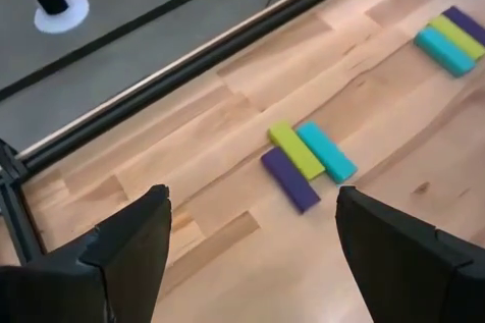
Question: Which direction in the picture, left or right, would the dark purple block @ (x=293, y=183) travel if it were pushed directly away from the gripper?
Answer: right

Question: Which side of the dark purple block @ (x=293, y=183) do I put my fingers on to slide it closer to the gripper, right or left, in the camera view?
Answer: right

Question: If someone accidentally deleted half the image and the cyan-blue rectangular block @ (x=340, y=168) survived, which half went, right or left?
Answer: left

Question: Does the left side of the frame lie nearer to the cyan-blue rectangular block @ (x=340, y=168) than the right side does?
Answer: no

